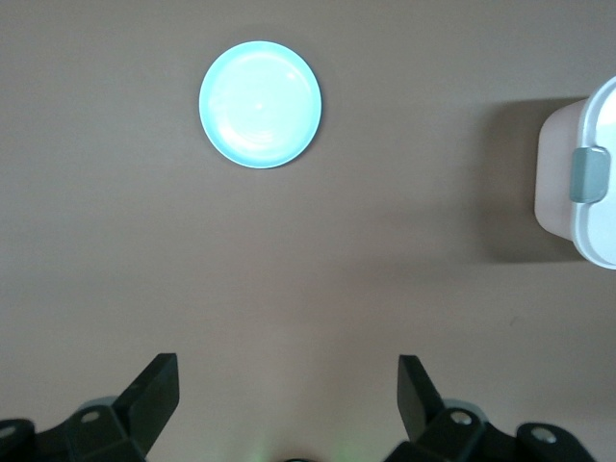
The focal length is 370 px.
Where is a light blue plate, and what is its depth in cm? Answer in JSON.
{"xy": [259, 90], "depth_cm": 57.2}
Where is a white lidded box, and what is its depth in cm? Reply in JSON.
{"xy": [577, 192], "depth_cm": 44.4}
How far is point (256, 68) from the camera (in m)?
0.56
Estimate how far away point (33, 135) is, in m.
0.60
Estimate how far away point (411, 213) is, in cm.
60.4
